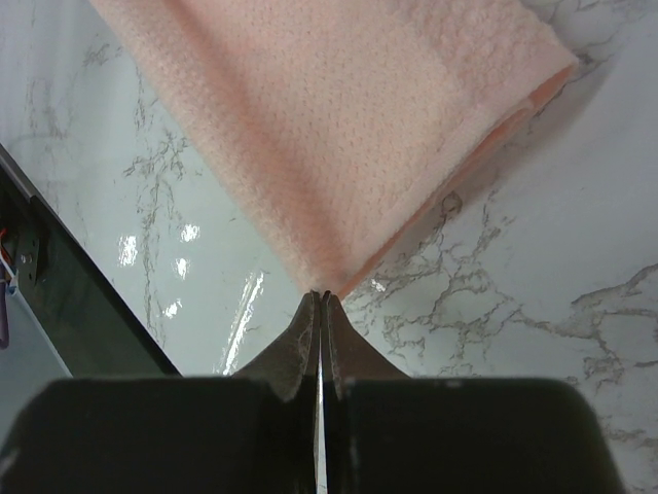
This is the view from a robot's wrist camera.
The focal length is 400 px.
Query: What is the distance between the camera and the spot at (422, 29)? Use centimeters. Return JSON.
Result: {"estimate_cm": 13.6}
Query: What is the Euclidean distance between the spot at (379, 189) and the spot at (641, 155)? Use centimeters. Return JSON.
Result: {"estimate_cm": 7.9}
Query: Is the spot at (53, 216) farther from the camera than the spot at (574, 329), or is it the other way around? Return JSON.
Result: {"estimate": "spot at (53, 216)"}
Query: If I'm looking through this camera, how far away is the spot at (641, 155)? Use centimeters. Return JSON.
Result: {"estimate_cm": 11.3}
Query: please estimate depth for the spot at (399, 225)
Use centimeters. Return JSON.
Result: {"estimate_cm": 14.4}
